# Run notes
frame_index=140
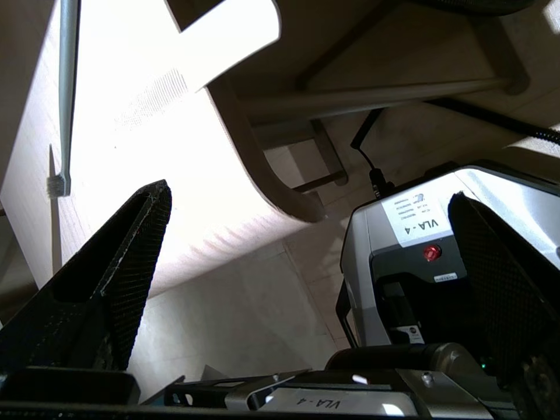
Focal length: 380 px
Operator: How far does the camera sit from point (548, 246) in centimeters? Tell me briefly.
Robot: The distance between the lens and point (548, 246) is 54.5 centimetres.
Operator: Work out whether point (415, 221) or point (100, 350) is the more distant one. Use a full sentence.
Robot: Between point (415, 221) and point (100, 350), the object deeper in the scene is point (415, 221).
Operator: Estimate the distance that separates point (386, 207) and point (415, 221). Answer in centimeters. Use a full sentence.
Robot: The vector from point (386, 207) to point (415, 221) has a length of 5.8 centimetres.
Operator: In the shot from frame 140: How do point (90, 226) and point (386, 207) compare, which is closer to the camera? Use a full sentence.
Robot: Weighing point (90, 226) against point (386, 207) for camera distance, the nearer is point (90, 226).
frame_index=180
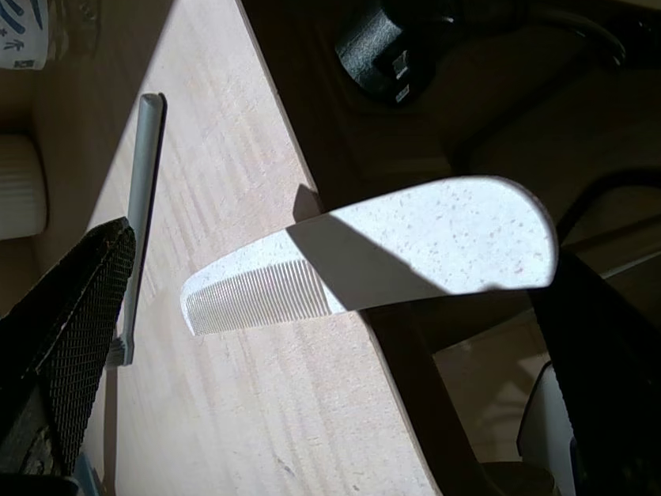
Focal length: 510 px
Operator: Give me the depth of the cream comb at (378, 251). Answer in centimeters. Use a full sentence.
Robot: The camera depth at the cream comb at (378, 251) is 12.6 centimetres.
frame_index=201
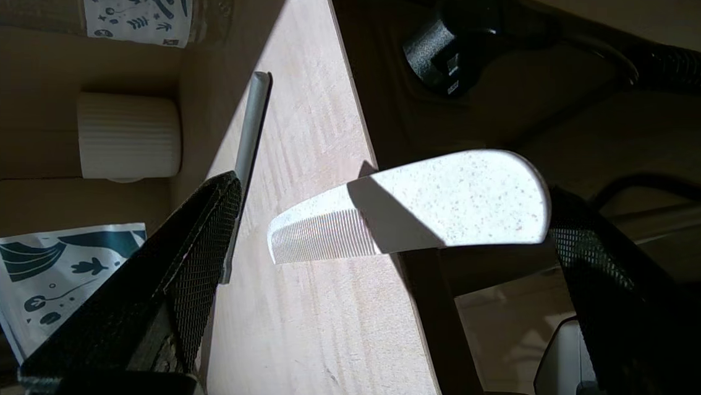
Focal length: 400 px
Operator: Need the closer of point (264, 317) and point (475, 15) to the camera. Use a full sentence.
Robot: Of point (264, 317) and point (475, 15), the lower depth value goes to point (475, 15).
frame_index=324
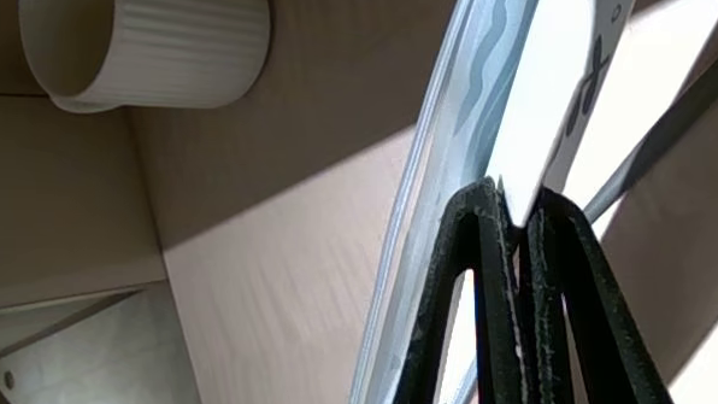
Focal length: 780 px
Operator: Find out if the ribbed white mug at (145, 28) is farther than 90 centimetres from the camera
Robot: Nope
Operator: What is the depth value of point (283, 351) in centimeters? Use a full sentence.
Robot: The estimated depth of point (283, 351) from the camera is 47.9 centimetres.
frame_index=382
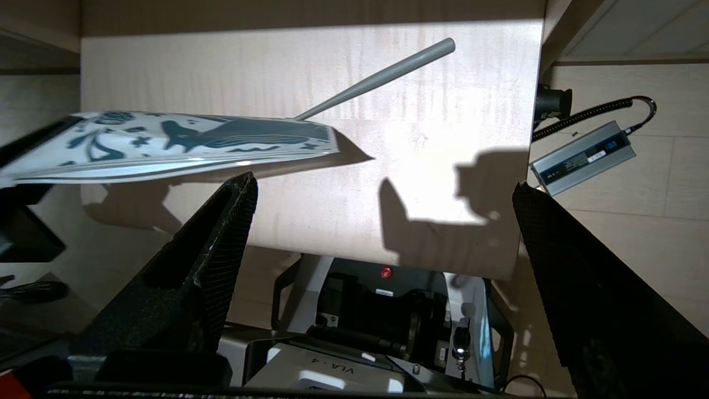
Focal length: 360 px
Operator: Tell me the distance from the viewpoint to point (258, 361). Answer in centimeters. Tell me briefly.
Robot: Looking through the camera, point (258, 361) is about 51.3 centimetres away.
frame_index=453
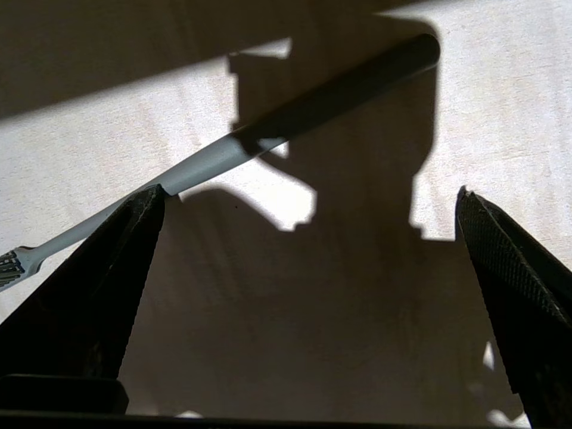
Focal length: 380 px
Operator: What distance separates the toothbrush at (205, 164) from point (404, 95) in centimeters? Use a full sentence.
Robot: The distance of the toothbrush at (205, 164) from point (404, 95) is about 6.8 centimetres.
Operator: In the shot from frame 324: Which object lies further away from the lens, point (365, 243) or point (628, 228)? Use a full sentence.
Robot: Of the pair point (365, 243) and point (628, 228), the one farther out is point (365, 243).
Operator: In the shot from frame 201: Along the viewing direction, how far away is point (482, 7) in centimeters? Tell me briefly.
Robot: Point (482, 7) appears at a camera distance of 16.6 centimetres.
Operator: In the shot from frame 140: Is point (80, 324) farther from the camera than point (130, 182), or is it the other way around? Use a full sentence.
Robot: When point (80, 324) and point (130, 182) are compared by camera distance, the farther is point (130, 182).
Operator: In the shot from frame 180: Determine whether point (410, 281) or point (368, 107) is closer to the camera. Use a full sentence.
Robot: Between point (410, 281) and point (368, 107), the one closer to the camera is point (410, 281).
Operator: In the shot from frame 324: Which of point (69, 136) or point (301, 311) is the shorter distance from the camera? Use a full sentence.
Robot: Comparing point (69, 136) and point (301, 311), the smaller distance from the camera belongs to point (301, 311).
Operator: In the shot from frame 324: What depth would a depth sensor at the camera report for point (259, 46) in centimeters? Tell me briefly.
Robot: The z-distance from the camera to point (259, 46) is 45.6 centimetres.
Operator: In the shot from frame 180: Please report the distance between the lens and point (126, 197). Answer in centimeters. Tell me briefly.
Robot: The camera sees point (126, 197) at a depth of 27.9 centimetres.
